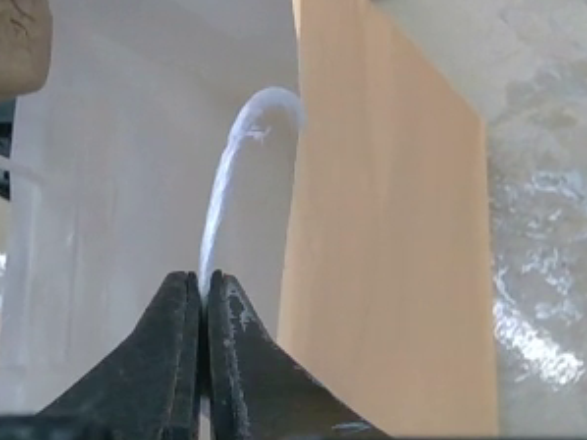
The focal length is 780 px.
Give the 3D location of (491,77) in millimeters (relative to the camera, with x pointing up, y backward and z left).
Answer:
(94, -520, -129)

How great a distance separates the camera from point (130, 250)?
31.9 cm

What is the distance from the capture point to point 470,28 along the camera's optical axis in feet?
1.725

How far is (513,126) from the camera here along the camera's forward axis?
51.4 centimetres

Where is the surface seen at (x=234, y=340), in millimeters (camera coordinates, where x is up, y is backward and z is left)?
(-16, -105, 8)

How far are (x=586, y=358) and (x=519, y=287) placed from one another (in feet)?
0.185

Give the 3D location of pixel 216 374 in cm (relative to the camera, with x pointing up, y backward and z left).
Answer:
(-1.9, -9.6, 1.0)

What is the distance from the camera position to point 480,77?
521 mm

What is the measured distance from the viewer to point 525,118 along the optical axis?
514 mm

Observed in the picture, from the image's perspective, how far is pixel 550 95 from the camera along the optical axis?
20.26 inches

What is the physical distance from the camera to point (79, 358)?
317 mm

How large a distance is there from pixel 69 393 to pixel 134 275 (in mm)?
240

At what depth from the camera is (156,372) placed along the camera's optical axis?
0.304 feet

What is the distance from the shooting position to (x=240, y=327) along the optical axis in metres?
0.112
